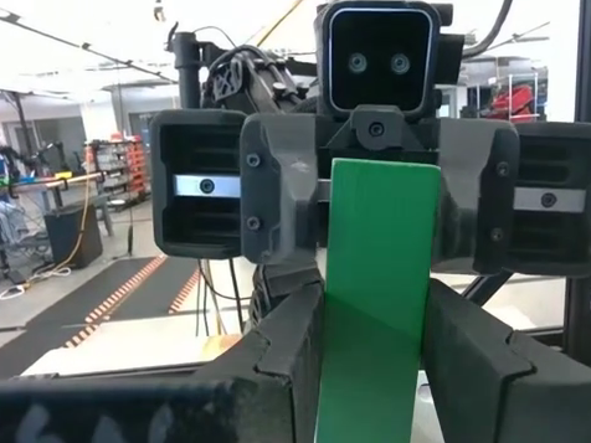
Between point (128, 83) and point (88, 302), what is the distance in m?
3.01

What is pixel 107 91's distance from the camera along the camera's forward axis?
198.88 inches

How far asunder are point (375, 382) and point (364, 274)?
0.03m

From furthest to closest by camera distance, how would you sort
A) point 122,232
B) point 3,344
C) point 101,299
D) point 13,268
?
1. point 122,232
2. point 13,268
3. point 101,299
4. point 3,344

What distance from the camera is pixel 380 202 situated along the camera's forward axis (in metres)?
0.10

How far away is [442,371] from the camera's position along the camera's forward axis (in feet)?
0.28

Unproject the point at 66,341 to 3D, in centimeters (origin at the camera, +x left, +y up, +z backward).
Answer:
(136.2, -72.2, -252.5)

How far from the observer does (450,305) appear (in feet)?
0.28

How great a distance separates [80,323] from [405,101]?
3.05 m

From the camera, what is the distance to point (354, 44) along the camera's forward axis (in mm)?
171

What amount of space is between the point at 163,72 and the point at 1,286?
2871 millimetres

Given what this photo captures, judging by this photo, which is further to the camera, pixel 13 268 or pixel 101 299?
pixel 13 268

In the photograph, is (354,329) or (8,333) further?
(8,333)

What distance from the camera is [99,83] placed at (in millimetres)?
4980

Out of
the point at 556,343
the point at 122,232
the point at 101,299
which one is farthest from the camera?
the point at 122,232

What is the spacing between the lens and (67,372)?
58.0cm

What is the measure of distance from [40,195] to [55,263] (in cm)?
81.6

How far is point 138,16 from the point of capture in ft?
15.18

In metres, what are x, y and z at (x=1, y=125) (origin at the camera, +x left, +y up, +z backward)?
(3.212, 1.051, -4.735)

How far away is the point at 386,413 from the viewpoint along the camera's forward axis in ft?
0.33

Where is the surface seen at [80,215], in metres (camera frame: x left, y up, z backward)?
(1.964, 0.056, -3.883)

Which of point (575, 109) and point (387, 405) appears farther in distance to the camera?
point (575, 109)
